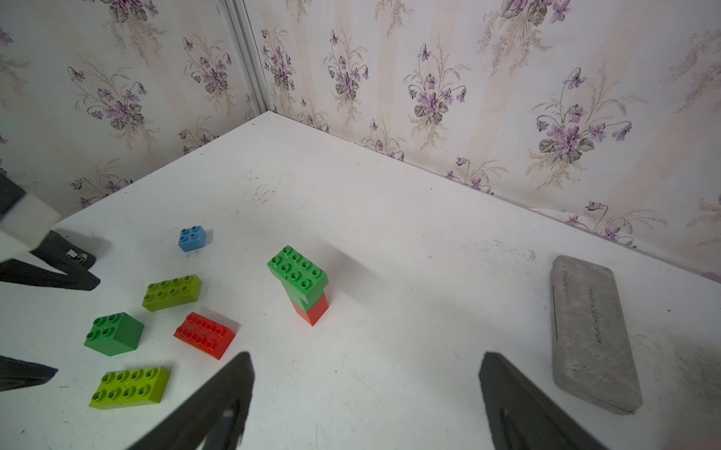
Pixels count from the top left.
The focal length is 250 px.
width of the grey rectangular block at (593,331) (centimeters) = 8
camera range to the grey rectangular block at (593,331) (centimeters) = 29
